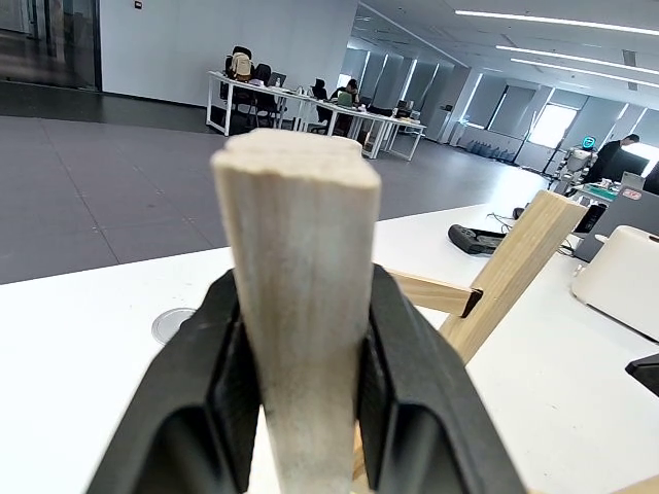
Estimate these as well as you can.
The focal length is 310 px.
### Which would the camera see as farther away: point (653, 446) or point (527, 273)?
A) point (527, 273)
B) point (653, 446)
B) point (653, 446)

### So how far away from us is point (228, 329) in this picture?
A) 3.0 centimeters
B) 6.1 centimeters
B) 6.1 centimeters

### i need the depth for point (472, 341)
A) 30.3 centimeters
B) 19.5 centimeters
B) 19.5 centimeters

### How far is point (481, 241) from me, looking through this camera?
A) 133.6 centimeters
B) 75.8 centimeters
B) 75.8 centimeters

### How far do you reckon point (472, 341) is from point (527, 273)?
A) 5.2 centimeters
B) 3.1 centimeters
A) 5.2 centimeters

